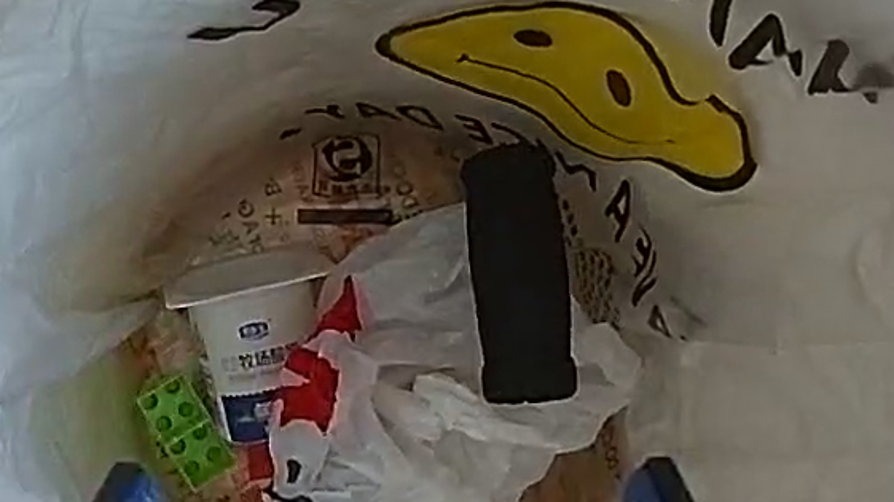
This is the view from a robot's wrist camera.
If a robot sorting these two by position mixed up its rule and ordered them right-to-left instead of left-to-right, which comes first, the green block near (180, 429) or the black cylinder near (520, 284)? the black cylinder
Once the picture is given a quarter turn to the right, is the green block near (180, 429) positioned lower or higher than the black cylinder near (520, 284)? higher
